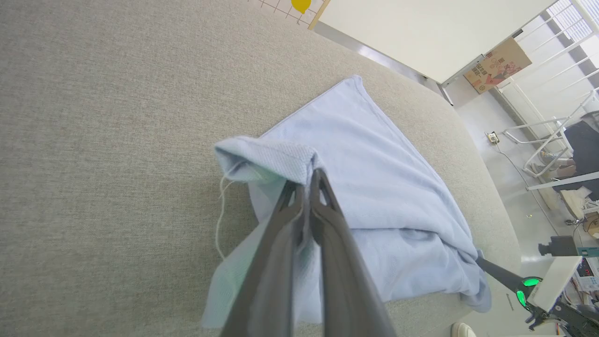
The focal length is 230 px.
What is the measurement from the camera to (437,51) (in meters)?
1.317

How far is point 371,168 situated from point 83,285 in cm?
28.0

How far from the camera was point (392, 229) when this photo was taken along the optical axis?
0.802ft

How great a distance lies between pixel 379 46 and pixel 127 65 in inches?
51.71

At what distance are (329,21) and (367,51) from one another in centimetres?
31.1

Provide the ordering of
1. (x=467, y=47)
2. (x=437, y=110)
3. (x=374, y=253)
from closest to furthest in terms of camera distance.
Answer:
(x=374, y=253)
(x=437, y=110)
(x=467, y=47)

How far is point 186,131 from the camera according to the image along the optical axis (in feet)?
0.638

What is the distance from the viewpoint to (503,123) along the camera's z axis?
241.4cm

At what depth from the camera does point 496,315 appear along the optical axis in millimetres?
913

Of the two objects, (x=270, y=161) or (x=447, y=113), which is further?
(x=447, y=113)

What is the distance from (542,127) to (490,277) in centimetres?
338.7

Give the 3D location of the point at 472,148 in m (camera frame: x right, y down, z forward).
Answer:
(0.443, -0.029, 0.574)

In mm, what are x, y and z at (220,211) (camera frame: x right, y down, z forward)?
(-64, 42, 184)

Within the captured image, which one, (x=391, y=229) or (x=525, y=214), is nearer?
(x=391, y=229)

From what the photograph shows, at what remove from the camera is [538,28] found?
7.861ft

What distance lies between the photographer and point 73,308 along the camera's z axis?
124mm

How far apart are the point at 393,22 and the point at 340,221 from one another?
133.1 centimetres

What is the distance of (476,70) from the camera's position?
2.338m

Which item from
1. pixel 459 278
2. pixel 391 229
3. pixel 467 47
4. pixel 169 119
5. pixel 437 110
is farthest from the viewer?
pixel 467 47

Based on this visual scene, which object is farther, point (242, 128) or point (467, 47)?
point (467, 47)

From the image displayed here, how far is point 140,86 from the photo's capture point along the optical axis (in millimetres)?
190

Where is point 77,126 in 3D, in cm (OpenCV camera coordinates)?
(-15.9, -2.4, 15.6)

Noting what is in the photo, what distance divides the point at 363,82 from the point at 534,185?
2.731 metres
